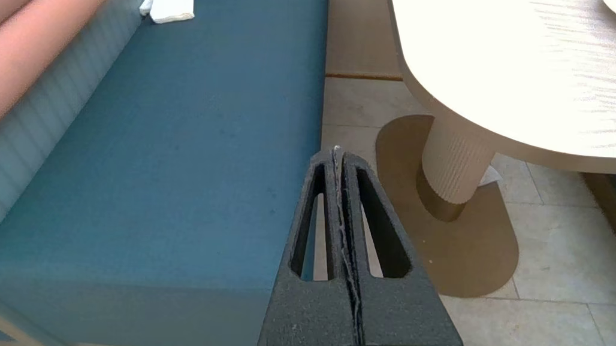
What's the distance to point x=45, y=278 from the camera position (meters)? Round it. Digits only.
0.54

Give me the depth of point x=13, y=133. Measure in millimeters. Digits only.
620

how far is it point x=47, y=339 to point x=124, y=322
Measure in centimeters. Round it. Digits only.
22

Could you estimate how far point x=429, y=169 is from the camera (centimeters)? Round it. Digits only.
114

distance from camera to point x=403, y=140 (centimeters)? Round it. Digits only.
144

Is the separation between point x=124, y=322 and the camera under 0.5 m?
No

